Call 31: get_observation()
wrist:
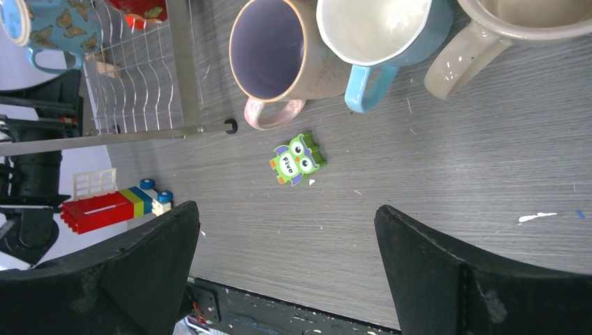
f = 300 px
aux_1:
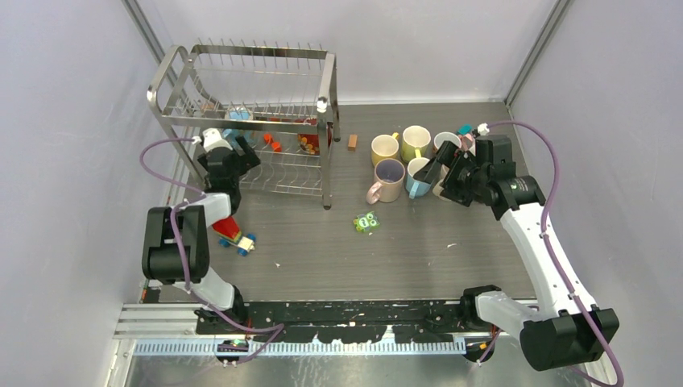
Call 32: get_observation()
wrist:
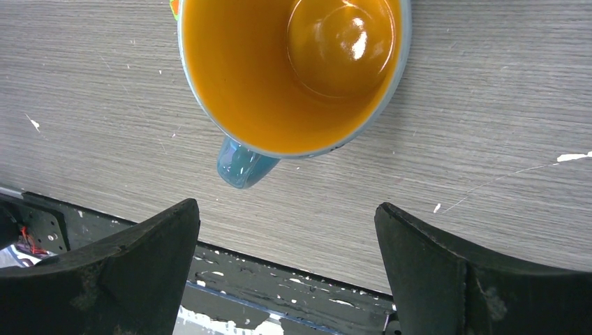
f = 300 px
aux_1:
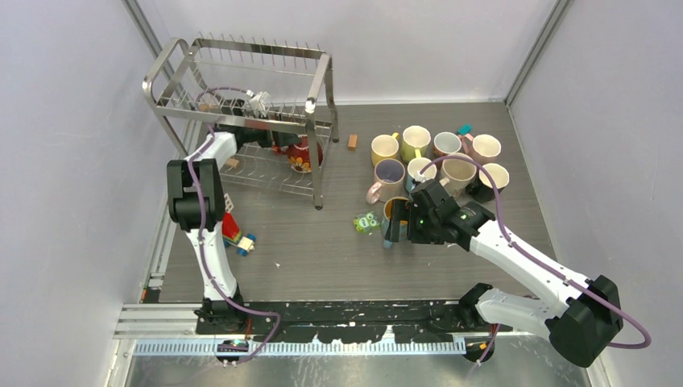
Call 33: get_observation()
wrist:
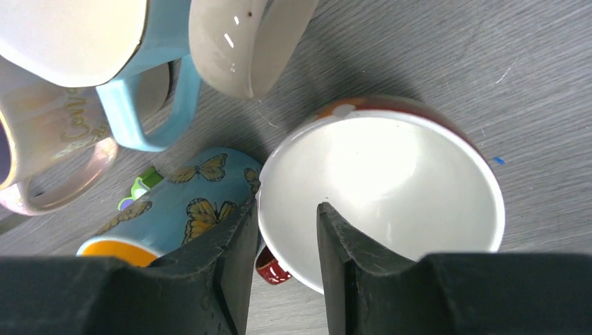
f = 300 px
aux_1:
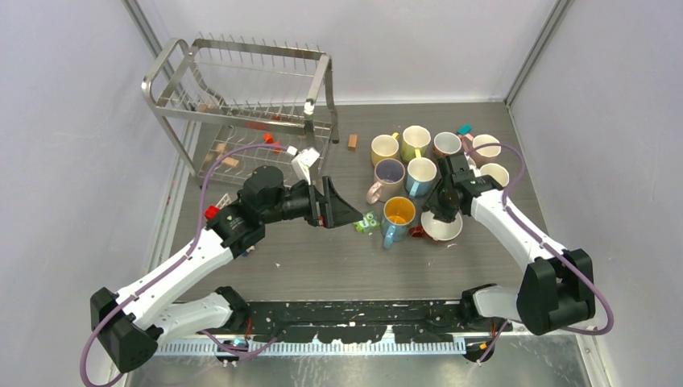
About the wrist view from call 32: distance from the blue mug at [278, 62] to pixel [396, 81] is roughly 11.0 centimetres
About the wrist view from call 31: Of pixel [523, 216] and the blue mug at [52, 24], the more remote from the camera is the blue mug at [52, 24].
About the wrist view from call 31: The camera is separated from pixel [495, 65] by 25.6 centimetres.
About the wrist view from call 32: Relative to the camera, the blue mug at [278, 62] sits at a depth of 19.1 centimetres.
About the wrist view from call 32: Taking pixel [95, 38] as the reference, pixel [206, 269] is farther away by 7.1 centimetres.
